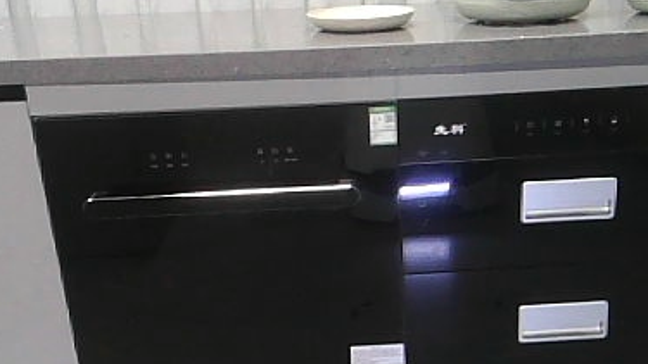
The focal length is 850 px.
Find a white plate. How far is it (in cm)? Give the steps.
Location: (343, 18)
Edges: (310, 18), (408, 18)
Apparent size = 408 - 310 = 98 px
Actual size ~ 17.0 cm
Distance from the camera = focal length * actual size / apparent size = 850 * 17.0 / 98 = 147.4 cm
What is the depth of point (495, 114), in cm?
140.2
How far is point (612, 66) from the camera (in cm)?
138.0
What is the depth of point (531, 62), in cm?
136.8
